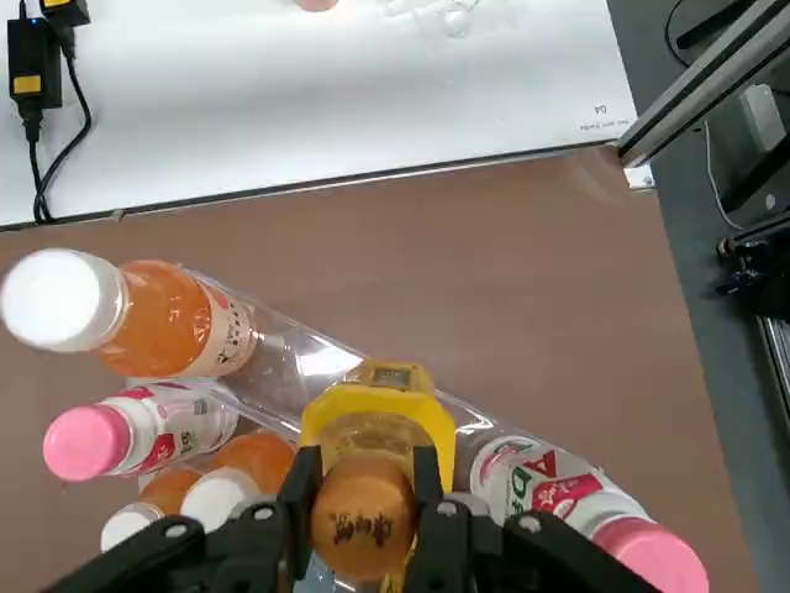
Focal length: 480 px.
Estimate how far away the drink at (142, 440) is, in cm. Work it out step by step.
True size ≈ 5.5 cm
Opposite edges: (125, 391), (152, 469)
Size in pixels = √((152 − 125)² + (469 − 391)²) = 83 px
Distance = focal length × true size ÷ size in pixels = 480 × 5.5 ÷ 83 = 31.8 cm
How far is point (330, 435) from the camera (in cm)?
16.7
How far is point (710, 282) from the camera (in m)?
1.378
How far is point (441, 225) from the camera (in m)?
0.597
